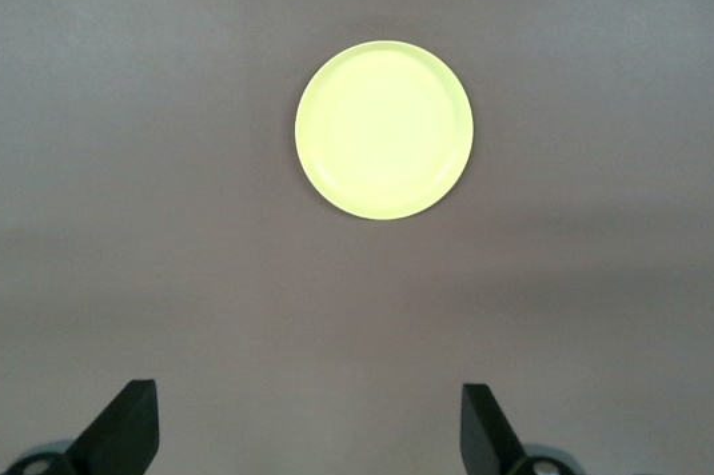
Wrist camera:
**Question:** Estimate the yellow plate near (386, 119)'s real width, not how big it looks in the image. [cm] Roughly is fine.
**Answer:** About 18 cm, judging by the image.

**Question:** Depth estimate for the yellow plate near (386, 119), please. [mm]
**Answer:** It's 542 mm away.

